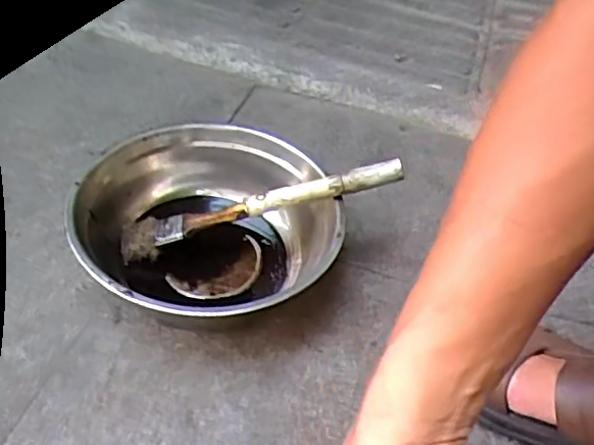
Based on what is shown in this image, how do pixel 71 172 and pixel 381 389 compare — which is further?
pixel 71 172

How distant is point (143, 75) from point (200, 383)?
0.469 m

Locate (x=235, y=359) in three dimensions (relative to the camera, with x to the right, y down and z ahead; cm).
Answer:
(-5.5, 12.2, 55.2)

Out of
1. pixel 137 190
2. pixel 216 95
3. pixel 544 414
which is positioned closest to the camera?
pixel 544 414

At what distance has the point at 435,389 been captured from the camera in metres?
0.284

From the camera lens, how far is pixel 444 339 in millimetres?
285

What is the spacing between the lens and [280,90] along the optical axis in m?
0.845

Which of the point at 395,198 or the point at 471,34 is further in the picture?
the point at 471,34

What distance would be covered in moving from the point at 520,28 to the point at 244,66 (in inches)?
21.48

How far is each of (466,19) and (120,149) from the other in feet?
2.384

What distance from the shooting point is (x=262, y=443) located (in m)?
0.500

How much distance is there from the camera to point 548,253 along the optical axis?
0.924 ft

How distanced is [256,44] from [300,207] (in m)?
0.354

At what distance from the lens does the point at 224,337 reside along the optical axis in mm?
567

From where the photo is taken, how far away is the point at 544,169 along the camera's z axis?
0.897 ft

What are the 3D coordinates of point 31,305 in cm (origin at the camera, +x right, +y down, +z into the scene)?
(-24.3, 7.6, 56.7)

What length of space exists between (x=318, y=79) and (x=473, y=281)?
603mm

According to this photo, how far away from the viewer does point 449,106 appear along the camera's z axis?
842 millimetres

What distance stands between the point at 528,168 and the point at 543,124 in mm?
21

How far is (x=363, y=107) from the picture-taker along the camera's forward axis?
0.832 metres

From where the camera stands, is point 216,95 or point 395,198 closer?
point 395,198

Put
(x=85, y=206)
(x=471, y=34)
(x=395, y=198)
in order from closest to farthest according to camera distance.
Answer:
(x=85, y=206), (x=395, y=198), (x=471, y=34)

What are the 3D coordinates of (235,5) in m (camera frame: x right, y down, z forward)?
(-0.100, -0.350, 1.000)
